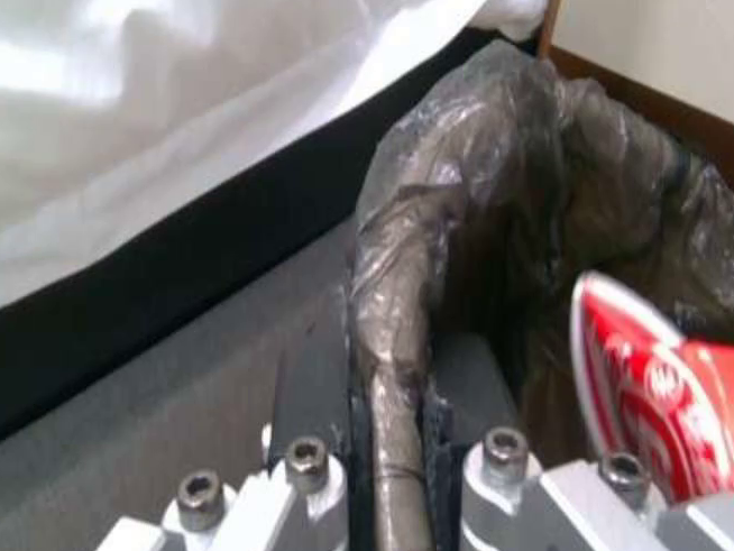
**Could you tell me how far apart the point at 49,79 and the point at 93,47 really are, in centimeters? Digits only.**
1.9

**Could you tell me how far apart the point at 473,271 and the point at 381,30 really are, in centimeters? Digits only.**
20.3

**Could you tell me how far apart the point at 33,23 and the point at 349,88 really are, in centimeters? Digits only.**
16.4

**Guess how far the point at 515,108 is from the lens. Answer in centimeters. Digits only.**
14.8

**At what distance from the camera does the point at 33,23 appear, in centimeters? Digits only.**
18.3

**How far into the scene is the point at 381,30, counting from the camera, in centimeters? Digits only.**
32.2

